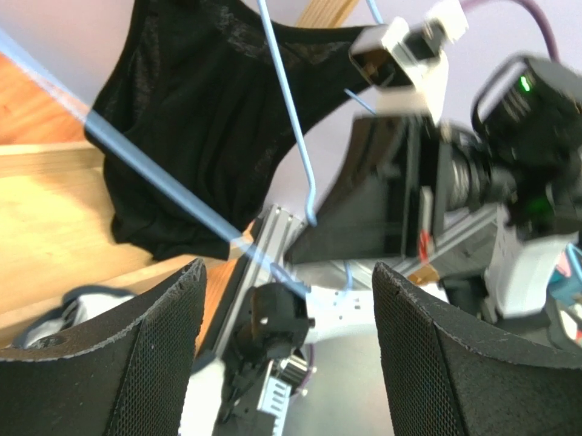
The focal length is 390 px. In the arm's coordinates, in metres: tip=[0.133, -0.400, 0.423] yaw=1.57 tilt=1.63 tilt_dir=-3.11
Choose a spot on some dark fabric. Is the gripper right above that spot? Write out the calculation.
Dark fabric: at (191, 100)
Spot straight below the gripper: below the picture
Gap right in the picture ≈ -0.044 m
Gap up in the picture ≈ 0.323 m
Picture right, in the arm's axes = (cos(yaw), sin(yaw)) = (cos(1.57), sin(1.57)) = (0.001, 1.000)
Picture up, in the arm's axes = (-sin(yaw), cos(yaw)) = (-1.000, 0.001)
Move = gap right · picture right + gap up · picture up = -0.044 · (0.001, 1.000) + 0.323 · (-1.000, 0.001) = (-0.323, -0.044) m
New position = tip + move = (0.133, -0.400) + (-0.323, -0.044) = (-0.190, -0.444) m
Length of the move = √((-0.323)² + (-0.044)²) = 0.326 m
Lined up (within 0.02 m)? 0.326 ≥ 0.02, so no
